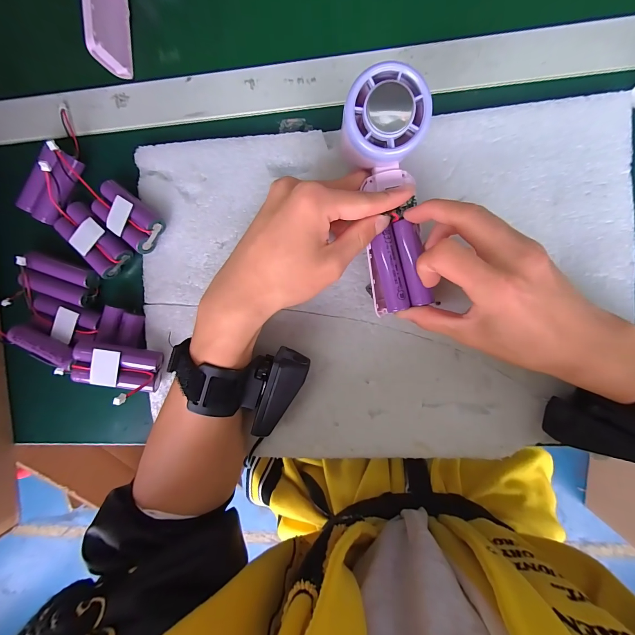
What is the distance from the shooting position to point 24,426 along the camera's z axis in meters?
0.31

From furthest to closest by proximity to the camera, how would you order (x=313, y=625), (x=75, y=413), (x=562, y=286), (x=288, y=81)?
(x=75, y=413), (x=288, y=81), (x=562, y=286), (x=313, y=625)

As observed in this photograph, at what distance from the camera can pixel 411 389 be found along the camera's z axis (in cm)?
25.6

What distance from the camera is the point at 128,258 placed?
281 millimetres

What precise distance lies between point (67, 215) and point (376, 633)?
407 mm

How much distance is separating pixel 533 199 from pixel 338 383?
0.22m

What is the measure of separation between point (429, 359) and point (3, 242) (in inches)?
16.94

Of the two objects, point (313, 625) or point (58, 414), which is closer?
point (313, 625)

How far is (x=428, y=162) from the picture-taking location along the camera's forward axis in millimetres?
245

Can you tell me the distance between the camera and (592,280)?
23.5 cm

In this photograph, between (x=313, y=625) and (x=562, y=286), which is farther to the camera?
(x=562, y=286)

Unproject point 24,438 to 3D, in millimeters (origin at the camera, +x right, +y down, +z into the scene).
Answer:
(-297, 123, 306)

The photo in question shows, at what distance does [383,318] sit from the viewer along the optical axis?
0.848 feet

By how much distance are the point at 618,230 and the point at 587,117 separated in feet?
0.29

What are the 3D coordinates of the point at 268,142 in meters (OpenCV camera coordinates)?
(-0.042, -0.150, 0.258)

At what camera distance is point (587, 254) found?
23.4cm

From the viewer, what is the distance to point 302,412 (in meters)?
0.26

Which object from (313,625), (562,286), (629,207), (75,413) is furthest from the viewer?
(75,413)

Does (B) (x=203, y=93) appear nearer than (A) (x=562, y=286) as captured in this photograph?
No

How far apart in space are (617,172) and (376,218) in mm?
192

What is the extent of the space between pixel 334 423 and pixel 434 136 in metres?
0.25

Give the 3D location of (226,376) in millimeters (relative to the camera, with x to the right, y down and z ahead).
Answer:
(-63, 41, 207)

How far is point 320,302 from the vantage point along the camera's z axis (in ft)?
0.86
